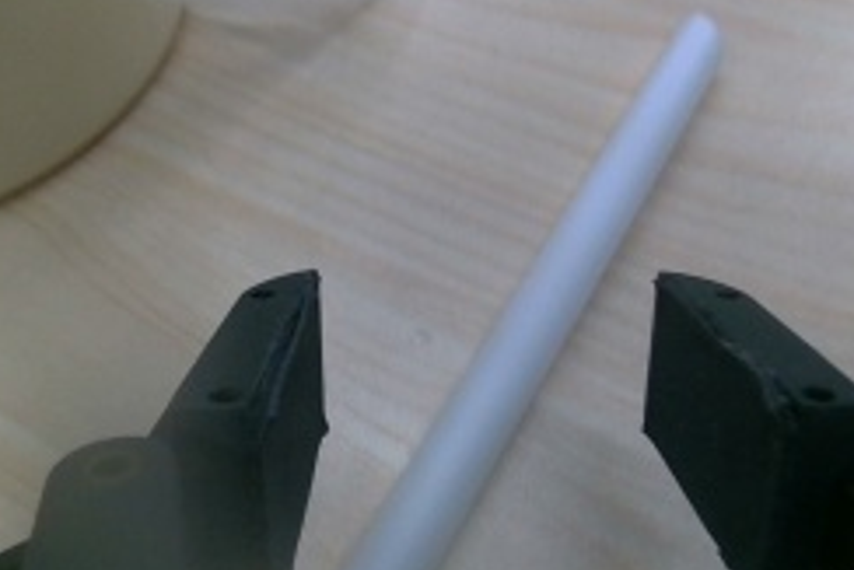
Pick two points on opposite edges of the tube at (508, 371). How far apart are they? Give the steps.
True size ≈ 1.2 cm
Endpoints: (478, 353), (538, 389)
Size in the image = √((538 - 478)² + (389 - 353)²) = 70 px
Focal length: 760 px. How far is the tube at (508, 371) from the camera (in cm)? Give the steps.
Distance from the camera = focal length · true size / size in the image = 760 · 1.2 / 70 = 13.0 cm
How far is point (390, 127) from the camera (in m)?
0.171
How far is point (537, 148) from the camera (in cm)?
16.6
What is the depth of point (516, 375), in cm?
13.4
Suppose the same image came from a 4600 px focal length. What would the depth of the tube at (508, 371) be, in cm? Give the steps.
Distance from the camera = focal length · true size / size in the image = 4600 · 1.2 / 70 = 78.9 cm
